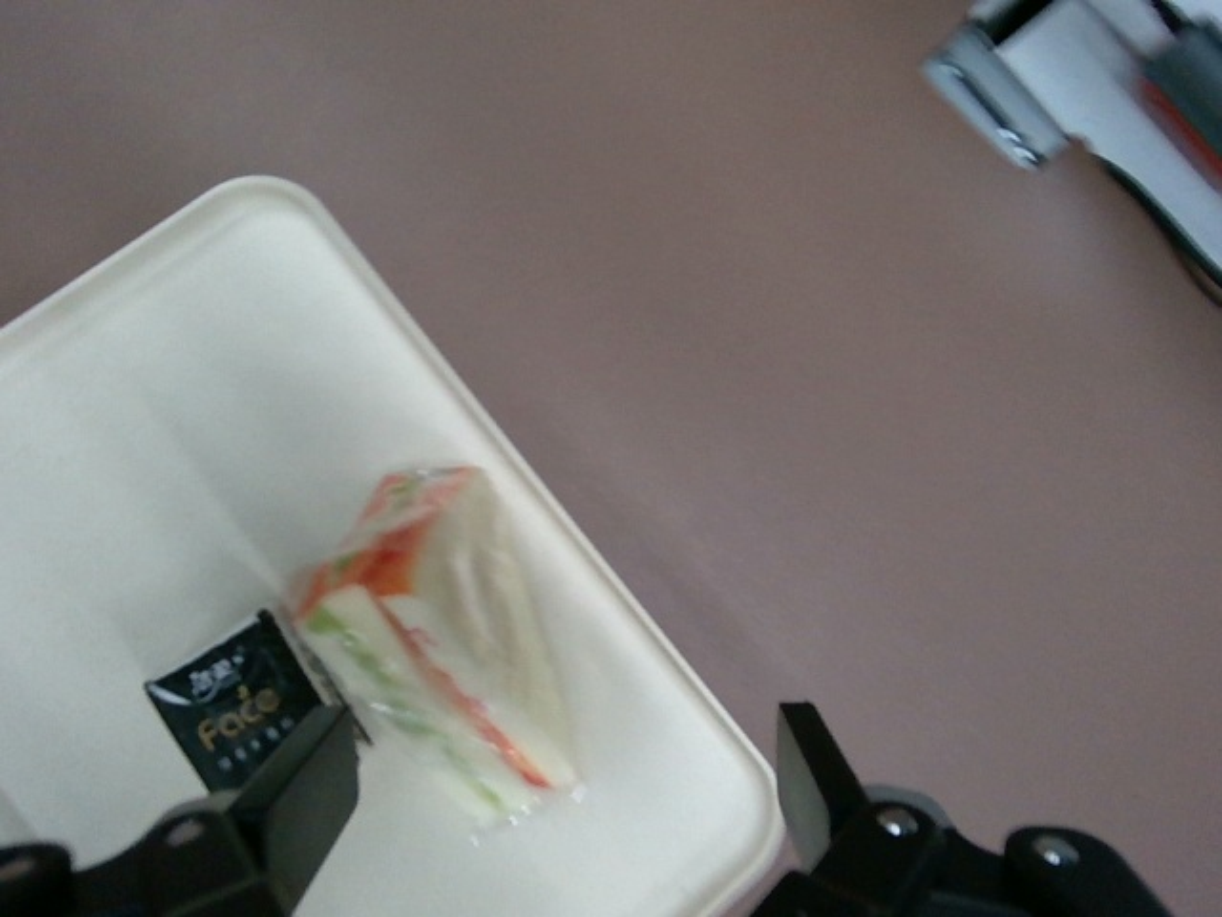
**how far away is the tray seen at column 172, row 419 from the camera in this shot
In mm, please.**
It's 314 mm away.

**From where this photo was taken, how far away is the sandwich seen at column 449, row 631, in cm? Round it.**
25 cm or so.

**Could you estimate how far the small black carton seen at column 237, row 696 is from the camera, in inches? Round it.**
It's 11 in away.

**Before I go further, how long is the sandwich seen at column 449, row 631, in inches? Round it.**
Roughly 6 in.

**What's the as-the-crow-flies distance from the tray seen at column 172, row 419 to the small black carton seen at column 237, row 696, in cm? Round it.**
approx 12 cm

